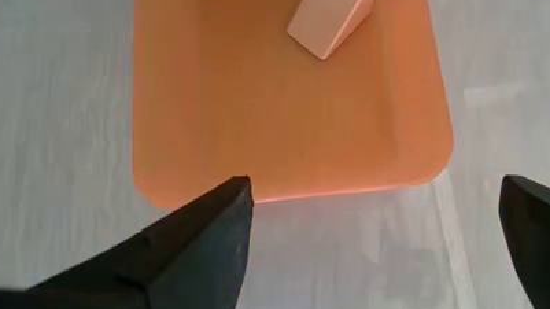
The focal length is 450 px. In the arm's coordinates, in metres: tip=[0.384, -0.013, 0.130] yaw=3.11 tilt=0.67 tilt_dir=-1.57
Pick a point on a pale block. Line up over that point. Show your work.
Pale block: at (333, 10)
Where the gripper would land: (355, 238)
Error right in the picture ≈ -0.012 m
Error up in the picture ≈ 0.116 m
Picture right, in the arm's axes = (cos(yaw), sin(yaw)) = (cos(3.11), sin(3.11)) = (-1.000, 0.032)
Picture up, in the arm's axes = (-sin(yaw), cos(yaw)) = (-0.032, -1.000)
Move = error right * picture right + error up * picture up = -0.012 * (-1.000, 0.032) + 0.116 * (-0.032, -1.000) = (0.008, -0.116) m
New position = tip + move = (0.384, -0.013) + (0.008, -0.116) = (0.392, -0.129) m
Length of the move = sqrt(0.008^2 + (-0.116)^2) = 0.116 m
Already lined up (within 0.02 m)? 0.116 >= 0.02, so no
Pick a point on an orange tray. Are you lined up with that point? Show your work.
Orange tray: at (333, 125)
Where the gripper would land: (355, 238)
Error right in the picture ≈ -0.012 m
Error up in the picture ≈ 0.061 m
Picture right, in the arm's axes = (cos(yaw), sin(yaw)) = (cos(3.11), sin(3.11)) = (-1.000, 0.032)
Picture up, in the arm's axes = (-sin(yaw), cos(yaw)) = (-0.032, -1.000)
Move = error right * picture right + error up * picture up = -0.012 * (-1.000, 0.032) + 0.061 * (-0.032, -1.000) = (0.010, -0.061) m
New position = tip + move = (0.384, -0.013) + (0.010, -0.061) = (0.394, -0.074) m
Length of the move = sqrt(0.010^2 + (-0.061)^2) = 0.062 m
Lined up (within 0.02 m)? 0.062 >= 0.02, so no
